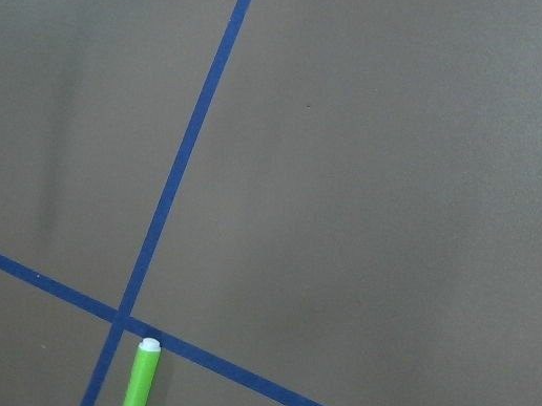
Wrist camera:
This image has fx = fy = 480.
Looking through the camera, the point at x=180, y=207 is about 13.7 in away.
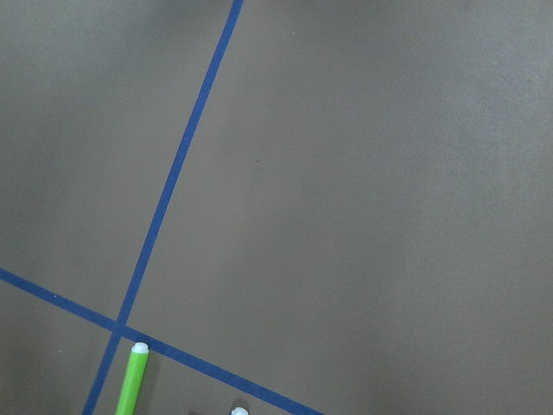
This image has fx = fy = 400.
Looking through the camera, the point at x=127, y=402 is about 13.4 in away.
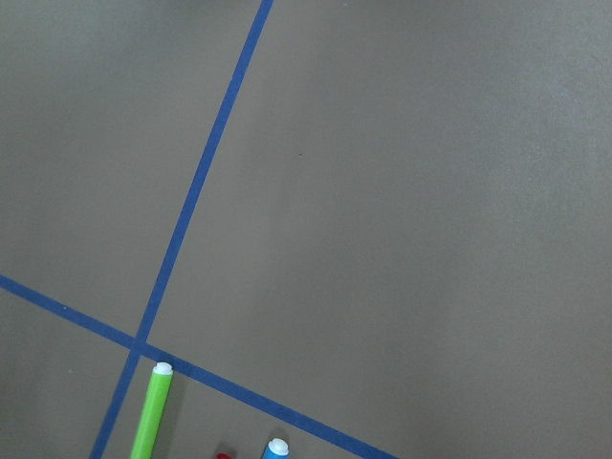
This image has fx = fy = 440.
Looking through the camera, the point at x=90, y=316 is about 14.3 in away.
